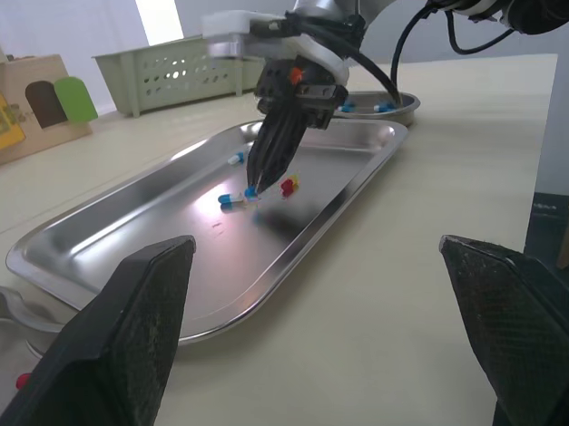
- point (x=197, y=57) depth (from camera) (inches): 25.8
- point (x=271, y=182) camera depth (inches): 11.0
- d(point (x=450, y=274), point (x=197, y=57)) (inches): 26.3
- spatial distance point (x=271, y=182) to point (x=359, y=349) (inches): 6.1
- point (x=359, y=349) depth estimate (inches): 6.1
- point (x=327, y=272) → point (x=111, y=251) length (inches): 6.4
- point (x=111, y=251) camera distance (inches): 10.4
